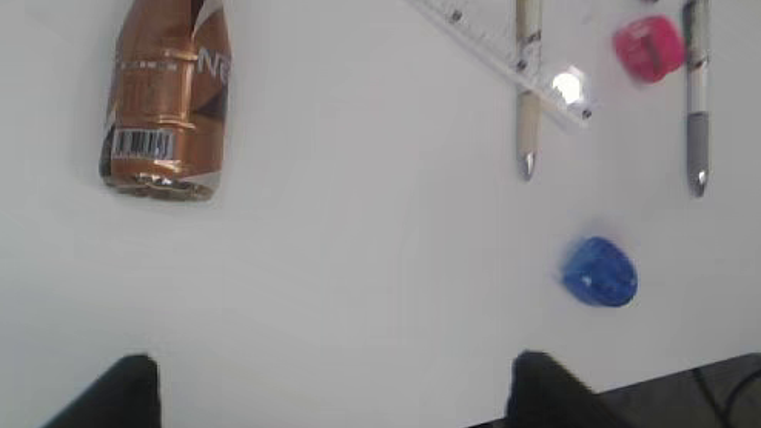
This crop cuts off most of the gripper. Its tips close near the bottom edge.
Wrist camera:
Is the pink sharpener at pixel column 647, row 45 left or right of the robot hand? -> right
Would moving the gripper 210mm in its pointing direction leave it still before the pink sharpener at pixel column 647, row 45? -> yes
